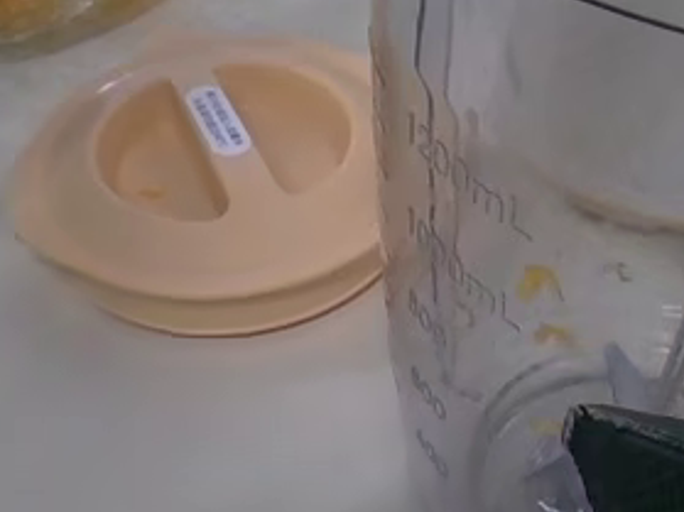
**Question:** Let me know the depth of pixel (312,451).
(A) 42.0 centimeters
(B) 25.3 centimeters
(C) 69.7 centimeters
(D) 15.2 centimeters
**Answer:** B

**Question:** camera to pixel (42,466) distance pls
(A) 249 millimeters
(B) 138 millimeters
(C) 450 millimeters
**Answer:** A

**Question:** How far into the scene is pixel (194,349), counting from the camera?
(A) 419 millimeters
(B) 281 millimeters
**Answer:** B

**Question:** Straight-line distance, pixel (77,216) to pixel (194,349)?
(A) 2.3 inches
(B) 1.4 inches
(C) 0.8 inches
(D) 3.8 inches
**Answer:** A

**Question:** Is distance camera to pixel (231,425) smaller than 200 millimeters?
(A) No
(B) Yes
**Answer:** A

